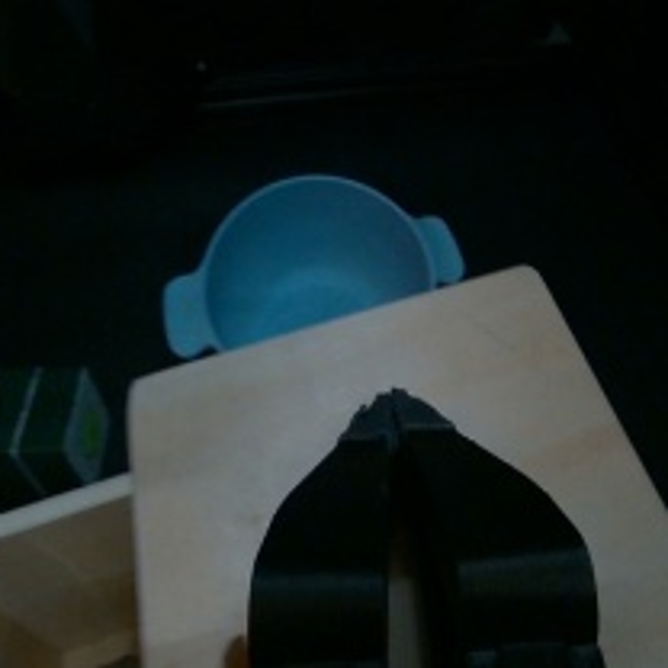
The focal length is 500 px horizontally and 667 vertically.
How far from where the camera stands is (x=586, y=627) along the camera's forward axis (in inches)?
2.67

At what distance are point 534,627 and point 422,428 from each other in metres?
0.047

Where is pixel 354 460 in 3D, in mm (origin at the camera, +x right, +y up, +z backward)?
(4, -19, -100)

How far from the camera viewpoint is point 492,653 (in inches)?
2.69

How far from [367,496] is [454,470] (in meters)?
0.018

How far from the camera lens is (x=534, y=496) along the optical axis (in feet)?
0.271

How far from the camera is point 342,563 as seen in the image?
0.072 metres

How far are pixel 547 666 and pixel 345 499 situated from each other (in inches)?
1.45

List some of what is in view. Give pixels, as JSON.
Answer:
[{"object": "box", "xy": [213, 496]}]

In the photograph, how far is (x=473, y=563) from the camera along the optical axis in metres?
0.071

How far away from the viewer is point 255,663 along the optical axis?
7.1 centimetres

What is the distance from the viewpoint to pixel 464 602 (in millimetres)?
70

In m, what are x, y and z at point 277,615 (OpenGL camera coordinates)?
(-0.008, -0.030, -0.070)

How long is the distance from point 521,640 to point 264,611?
0.120ft

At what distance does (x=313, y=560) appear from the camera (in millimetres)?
73
